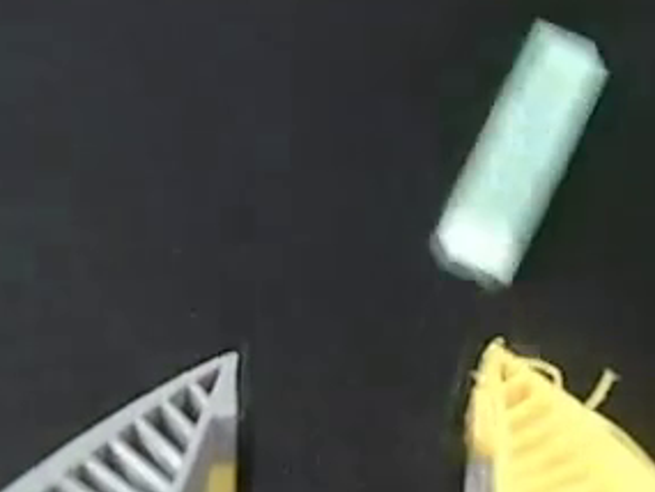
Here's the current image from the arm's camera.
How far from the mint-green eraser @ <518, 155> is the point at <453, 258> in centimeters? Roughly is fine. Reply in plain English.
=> Looks like 3 cm.
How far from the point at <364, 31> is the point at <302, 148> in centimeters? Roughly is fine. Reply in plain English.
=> Looks like 3 cm.
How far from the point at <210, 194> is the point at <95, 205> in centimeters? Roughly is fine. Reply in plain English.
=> Looks like 3 cm.
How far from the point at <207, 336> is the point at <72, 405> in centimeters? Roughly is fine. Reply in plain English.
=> Looks like 3 cm.
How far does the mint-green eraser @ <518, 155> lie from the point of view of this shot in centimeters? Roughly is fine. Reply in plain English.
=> It's about 25 cm away.
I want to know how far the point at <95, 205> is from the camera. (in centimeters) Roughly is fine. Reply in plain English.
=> I'd estimate 25 cm.
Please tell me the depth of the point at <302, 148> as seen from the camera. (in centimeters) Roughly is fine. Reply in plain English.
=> 25 cm or so.
